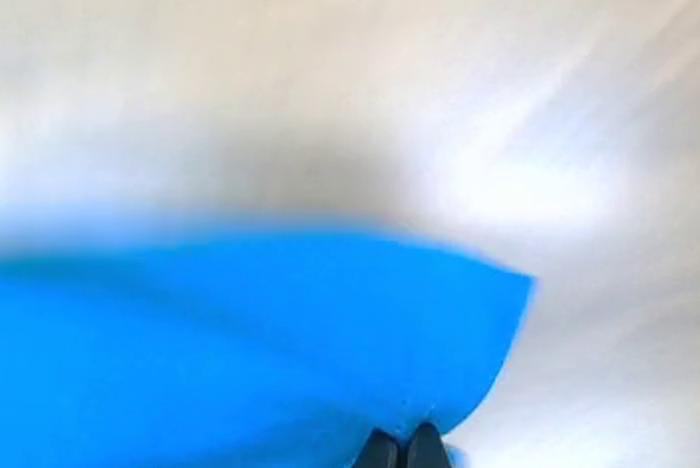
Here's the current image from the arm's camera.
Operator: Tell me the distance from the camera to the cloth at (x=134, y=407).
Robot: approx. 21.7 cm
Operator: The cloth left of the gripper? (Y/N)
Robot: Y
